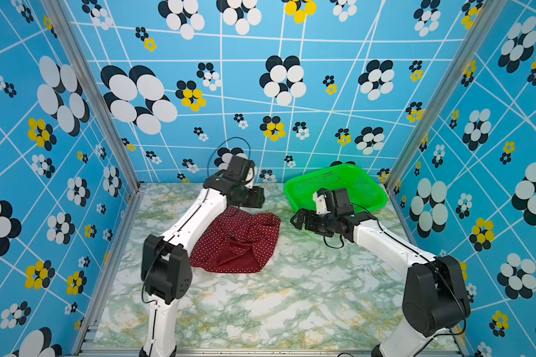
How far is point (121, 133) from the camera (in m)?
1.06
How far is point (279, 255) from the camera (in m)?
1.00
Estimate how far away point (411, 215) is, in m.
1.12
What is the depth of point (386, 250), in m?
0.56
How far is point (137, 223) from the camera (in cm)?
110.4
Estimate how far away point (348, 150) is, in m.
1.12
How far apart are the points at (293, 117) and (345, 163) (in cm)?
34.2
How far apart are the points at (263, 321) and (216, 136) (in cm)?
71.7
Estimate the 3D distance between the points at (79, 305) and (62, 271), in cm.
15.6
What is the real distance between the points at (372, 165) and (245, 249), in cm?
68.6
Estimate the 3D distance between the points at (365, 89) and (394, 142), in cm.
28.7
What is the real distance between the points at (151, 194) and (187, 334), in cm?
63.9
